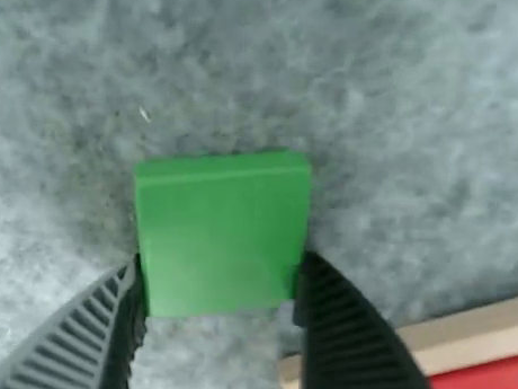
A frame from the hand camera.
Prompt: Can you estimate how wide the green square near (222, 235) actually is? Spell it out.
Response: three centimetres

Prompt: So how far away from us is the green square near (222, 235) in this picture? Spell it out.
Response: ten centimetres

